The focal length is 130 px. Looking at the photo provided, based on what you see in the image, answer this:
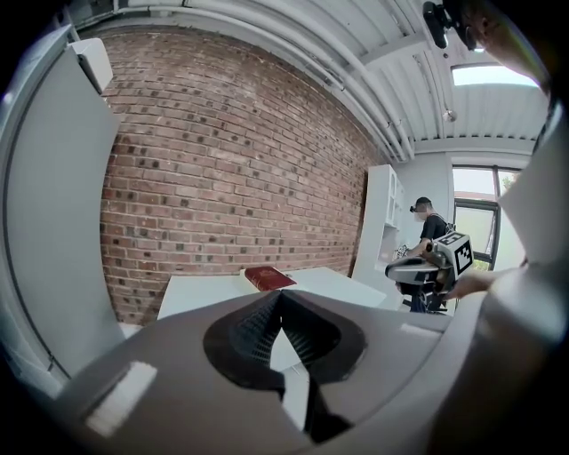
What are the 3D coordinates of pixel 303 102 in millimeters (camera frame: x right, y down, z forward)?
(191, -1016, 883)

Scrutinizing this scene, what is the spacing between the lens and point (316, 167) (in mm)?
1025

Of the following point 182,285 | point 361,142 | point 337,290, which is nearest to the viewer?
point 182,285

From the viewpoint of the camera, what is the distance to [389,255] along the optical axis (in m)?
1.615

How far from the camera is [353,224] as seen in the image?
143.1cm

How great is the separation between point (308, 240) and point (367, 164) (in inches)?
53.49

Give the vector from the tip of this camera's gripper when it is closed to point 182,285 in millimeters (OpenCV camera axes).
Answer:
(-495, 252, 439)

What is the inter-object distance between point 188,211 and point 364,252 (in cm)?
167.1

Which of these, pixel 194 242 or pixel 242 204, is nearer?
pixel 194 242

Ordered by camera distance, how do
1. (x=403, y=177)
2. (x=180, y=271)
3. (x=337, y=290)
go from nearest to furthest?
(x=180, y=271)
(x=337, y=290)
(x=403, y=177)

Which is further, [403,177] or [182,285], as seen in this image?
[403,177]

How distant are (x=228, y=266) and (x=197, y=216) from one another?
0.340 metres

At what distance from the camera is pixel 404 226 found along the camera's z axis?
6.034ft

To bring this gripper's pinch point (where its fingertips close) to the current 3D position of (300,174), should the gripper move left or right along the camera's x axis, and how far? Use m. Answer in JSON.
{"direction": "right", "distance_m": 0.135}

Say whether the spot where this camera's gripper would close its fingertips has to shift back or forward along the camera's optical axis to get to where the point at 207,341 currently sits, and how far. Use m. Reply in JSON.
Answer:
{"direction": "back", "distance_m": 0.069}

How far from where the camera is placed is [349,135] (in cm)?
124.7

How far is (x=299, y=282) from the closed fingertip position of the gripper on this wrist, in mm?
813

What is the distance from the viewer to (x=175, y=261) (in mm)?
605

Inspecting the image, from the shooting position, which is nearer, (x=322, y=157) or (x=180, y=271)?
(x=180, y=271)

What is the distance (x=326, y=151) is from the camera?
107.2 cm

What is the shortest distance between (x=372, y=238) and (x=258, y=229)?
49.33 inches

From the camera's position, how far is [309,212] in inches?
41.27

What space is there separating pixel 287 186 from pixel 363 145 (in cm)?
135.7

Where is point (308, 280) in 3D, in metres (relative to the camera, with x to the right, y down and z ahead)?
(0.192, 0.392, 0.890)

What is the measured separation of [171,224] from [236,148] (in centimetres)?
54.5

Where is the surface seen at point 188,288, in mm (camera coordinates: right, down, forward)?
(-446, 312, 545)

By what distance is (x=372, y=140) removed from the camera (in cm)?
156.0
